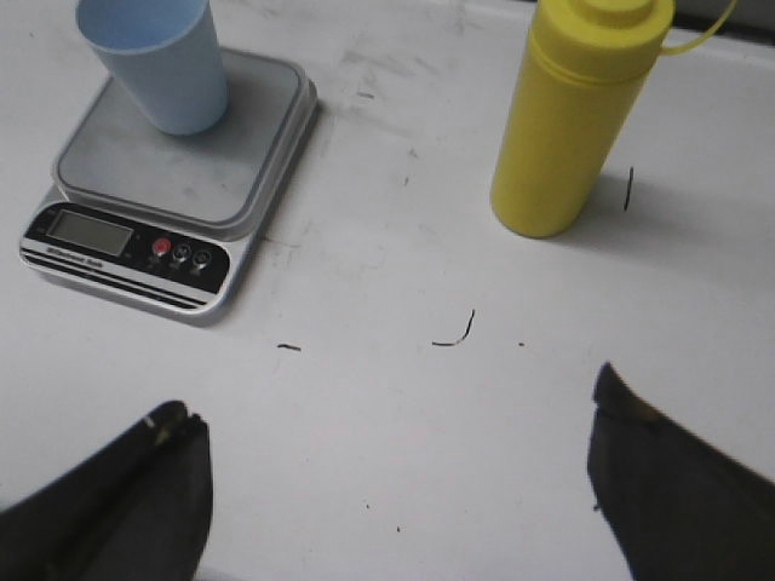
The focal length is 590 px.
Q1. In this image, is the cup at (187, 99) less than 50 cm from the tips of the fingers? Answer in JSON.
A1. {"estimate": true}

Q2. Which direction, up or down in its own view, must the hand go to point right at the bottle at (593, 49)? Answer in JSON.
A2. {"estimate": "up"}

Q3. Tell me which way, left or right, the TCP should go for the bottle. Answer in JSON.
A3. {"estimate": "right"}

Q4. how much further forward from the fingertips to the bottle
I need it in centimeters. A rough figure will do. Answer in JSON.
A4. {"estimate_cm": 19}

